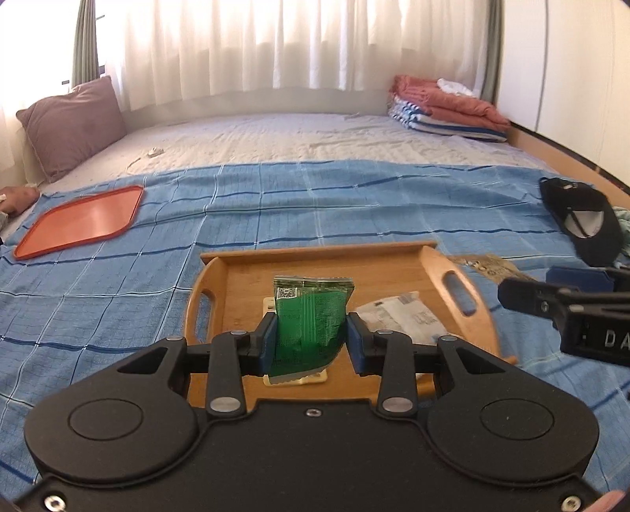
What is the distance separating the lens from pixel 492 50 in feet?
3.933

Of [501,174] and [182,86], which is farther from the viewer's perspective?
[182,86]

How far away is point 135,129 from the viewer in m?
1.362

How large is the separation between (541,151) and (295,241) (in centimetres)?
127.4

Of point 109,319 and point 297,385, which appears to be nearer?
point 297,385

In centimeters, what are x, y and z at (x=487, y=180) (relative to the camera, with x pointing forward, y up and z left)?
(73.7, 19.7, -50.8)

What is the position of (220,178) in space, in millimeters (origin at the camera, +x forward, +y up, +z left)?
(685, 173, 230)

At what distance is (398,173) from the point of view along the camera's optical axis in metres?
0.675

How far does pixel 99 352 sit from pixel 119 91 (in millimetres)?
1602

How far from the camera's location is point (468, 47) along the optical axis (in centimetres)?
125.8

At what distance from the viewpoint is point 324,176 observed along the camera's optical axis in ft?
2.275

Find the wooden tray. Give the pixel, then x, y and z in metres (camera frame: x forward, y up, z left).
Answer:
[433, 260], at (0.426, -0.018, -0.184)

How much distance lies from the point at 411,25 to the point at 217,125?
118.9 centimetres

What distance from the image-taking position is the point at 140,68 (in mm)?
1167

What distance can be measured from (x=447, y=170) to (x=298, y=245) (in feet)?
1.892

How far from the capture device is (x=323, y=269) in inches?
16.69

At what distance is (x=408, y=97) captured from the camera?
4.217 feet

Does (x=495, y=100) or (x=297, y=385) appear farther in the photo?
(x=495, y=100)
